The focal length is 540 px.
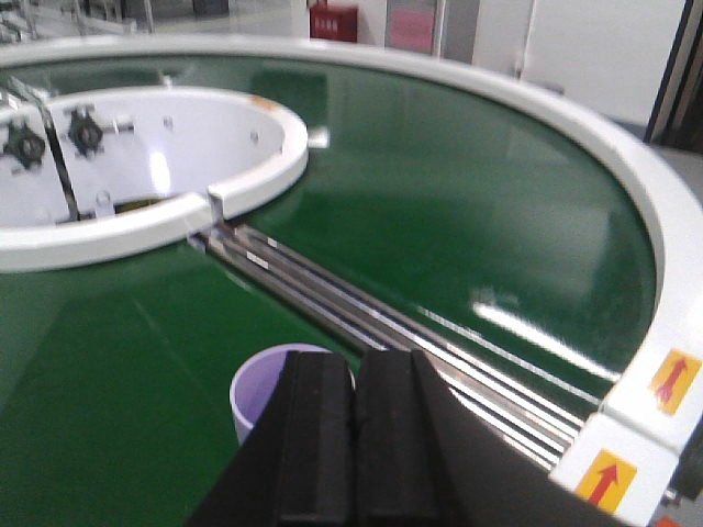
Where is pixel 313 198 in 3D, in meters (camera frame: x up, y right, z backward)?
(0.064, -0.051, -0.785)

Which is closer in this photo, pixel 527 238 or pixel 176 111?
pixel 527 238

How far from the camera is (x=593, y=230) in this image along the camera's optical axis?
0.714 metres

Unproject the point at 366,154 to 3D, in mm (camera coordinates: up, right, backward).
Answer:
(153, 30, -937)

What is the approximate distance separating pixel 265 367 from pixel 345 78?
3.625ft

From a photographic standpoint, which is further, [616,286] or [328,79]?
[328,79]

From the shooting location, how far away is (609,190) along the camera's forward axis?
32.13 inches

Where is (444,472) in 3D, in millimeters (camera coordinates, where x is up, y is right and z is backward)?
(-32, 13, -76)

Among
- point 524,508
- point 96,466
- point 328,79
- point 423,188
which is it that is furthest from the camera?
point 328,79

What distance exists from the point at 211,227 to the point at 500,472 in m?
0.656

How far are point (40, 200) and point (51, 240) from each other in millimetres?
516

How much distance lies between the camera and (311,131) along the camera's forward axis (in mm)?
1030

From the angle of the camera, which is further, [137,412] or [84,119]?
[84,119]

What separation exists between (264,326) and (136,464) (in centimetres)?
17.4

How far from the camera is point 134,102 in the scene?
1083 millimetres

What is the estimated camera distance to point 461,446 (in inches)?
3.29

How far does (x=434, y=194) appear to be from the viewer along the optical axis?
80.2 centimetres

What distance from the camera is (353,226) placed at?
716 mm

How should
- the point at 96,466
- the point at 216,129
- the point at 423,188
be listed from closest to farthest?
the point at 96,466, the point at 423,188, the point at 216,129

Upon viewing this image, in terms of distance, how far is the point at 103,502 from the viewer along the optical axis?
0.379m

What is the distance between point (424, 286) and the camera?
0.604 m

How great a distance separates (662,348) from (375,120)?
0.744 meters

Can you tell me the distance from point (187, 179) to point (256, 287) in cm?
61.7
